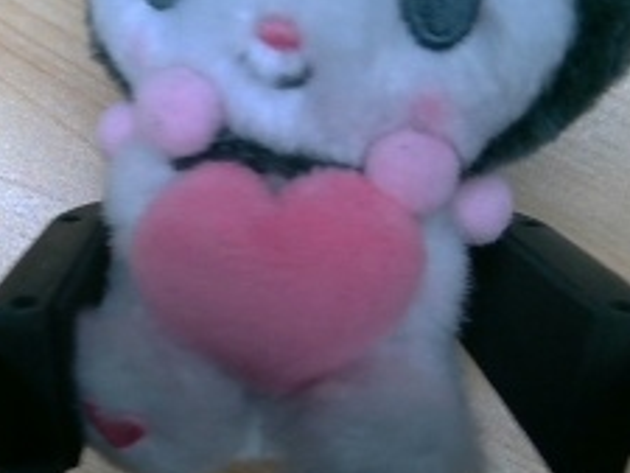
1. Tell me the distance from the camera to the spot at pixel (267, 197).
6.7 centimeters
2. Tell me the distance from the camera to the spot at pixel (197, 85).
6.4 centimeters
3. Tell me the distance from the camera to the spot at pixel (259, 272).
6.7 centimeters
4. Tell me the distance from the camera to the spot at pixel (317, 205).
6.7 centimeters
